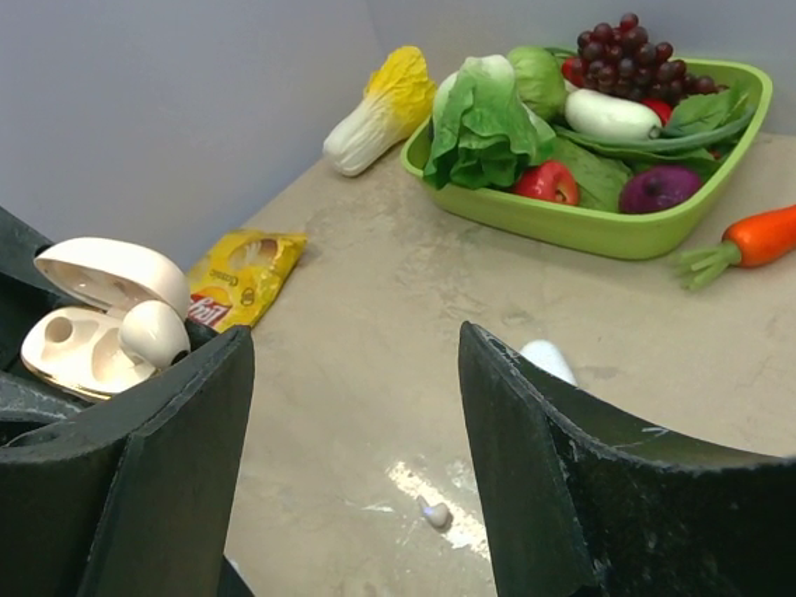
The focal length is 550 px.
- Side of the case near (x=88, y=345) with respect to the end effector: left or right?
- left
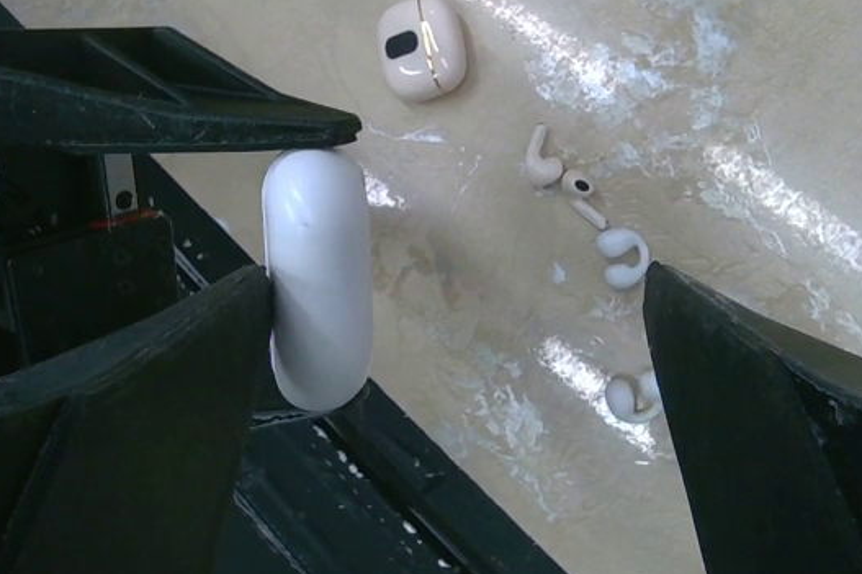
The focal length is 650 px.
- Side of the small pale pod with respect to the end effector: left or right?
- left
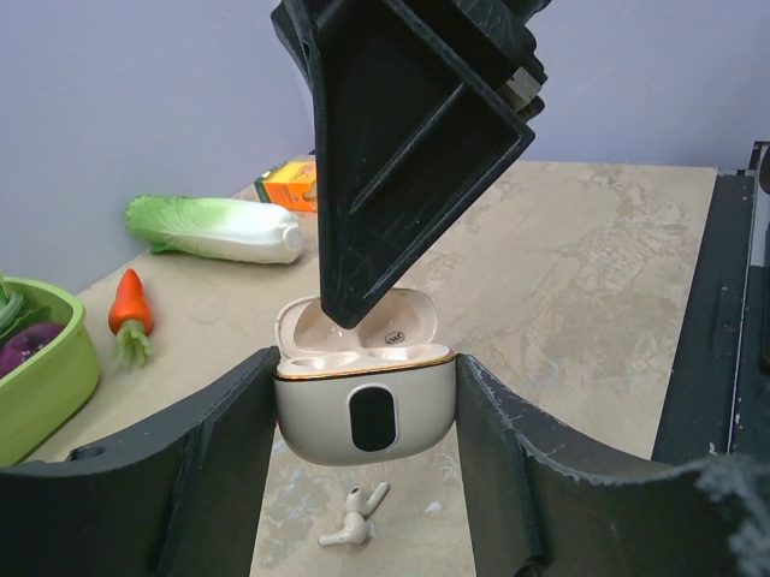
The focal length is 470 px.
- Side of the open case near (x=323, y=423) with respect to the end effector: left or right?
- left
